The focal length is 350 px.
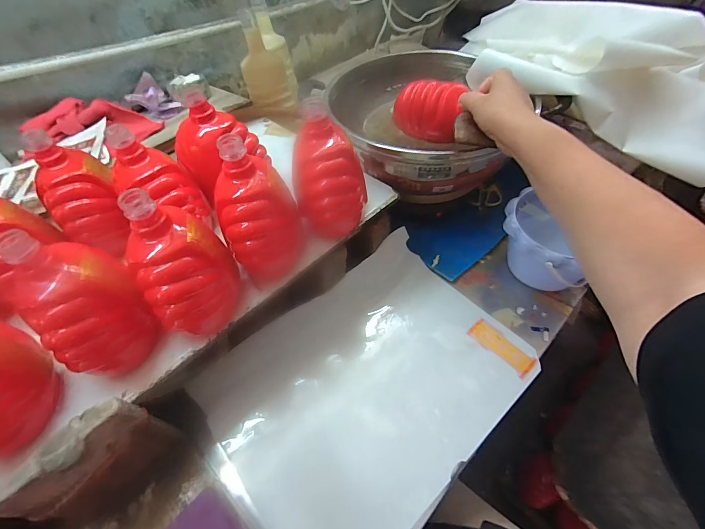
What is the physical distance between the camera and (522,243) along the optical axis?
1.575 ft

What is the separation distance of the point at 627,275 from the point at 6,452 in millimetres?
561

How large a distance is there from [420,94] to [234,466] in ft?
1.81

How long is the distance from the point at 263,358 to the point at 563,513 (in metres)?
0.73

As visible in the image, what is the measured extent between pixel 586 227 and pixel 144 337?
45.2 cm

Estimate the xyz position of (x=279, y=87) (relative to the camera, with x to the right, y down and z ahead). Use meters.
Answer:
(-0.143, -0.348, 0.682)

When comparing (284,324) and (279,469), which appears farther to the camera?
(284,324)

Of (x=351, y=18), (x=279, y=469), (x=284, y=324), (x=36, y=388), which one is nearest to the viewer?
(x=36, y=388)

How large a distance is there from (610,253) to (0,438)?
0.56 meters

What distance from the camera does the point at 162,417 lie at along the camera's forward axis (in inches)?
17.29

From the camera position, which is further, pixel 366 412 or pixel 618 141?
pixel 618 141

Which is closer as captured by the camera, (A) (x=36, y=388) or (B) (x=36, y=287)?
(B) (x=36, y=287)

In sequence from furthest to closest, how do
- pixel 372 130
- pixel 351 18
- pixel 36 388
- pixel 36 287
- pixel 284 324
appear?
pixel 351 18, pixel 372 130, pixel 284 324, pixel 36 388, pixel 36 287

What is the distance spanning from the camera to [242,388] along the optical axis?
48.0cm

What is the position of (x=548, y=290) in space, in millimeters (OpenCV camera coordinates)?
(302, 40, 533)

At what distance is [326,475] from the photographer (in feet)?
1.41

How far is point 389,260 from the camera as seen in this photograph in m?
0.55

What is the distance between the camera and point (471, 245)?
587 mm

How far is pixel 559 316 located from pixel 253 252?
17.43 inches

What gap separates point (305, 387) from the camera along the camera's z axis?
49.6cm

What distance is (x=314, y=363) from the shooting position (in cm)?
51.1

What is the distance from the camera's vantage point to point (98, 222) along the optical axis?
44.3cm

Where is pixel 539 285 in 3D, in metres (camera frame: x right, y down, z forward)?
(0.291, 0.033, 0.539)
